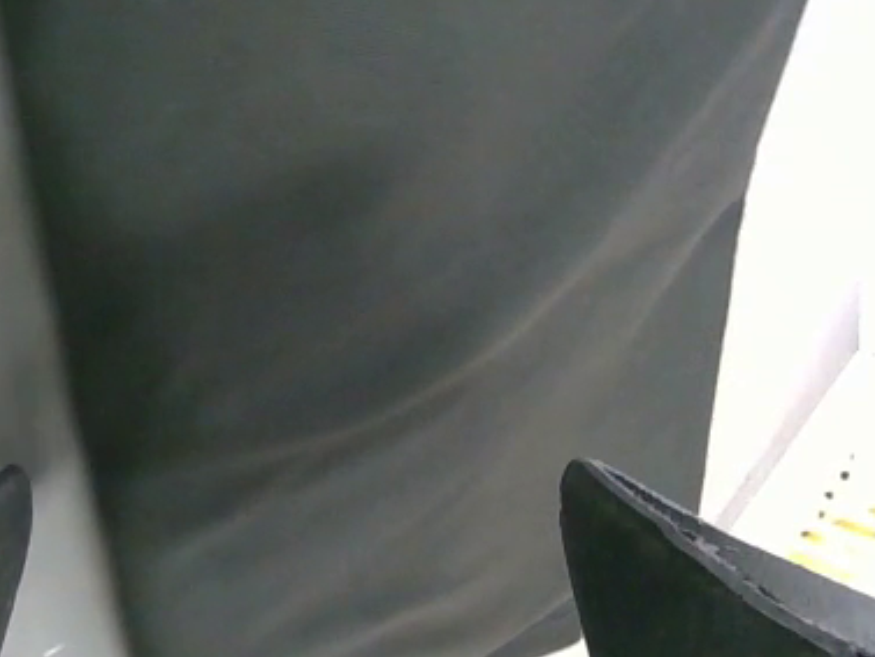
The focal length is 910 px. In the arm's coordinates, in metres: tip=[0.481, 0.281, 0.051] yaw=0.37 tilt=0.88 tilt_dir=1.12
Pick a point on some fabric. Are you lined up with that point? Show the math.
Fabric: at (395, 82)
Spot straight below the gripper: (262, 468)
Gap right in the picture ≈ 0.022 m
Gap up in the picture ≈ 0.063 m
Picture right, in the arm's axes = (cos(yaw), sin(yaw)) = (cos(0.37), sin(0.37)) = (0.932, 0.362)
Picture up, in the arm's axes = (-sin(yaw), cos(yaw)) = (-0.362, 0.932)
Move = gap right * picture right + gap up * picture up = 0.022 * (0.932, 0.362) + 0.063 * (-0.362, 0.932) = (-0.002, 0.067) m
Target = tip + move = (0.481, 0.281) + (-0.002, 0.067) = (0.479, 0.348) m
Distance to move = sqrt((-0.002)^2 + 0.067^2) = 0.067 m
Lined up (within 0.02 m)? 0.067 >= 0.02, so no
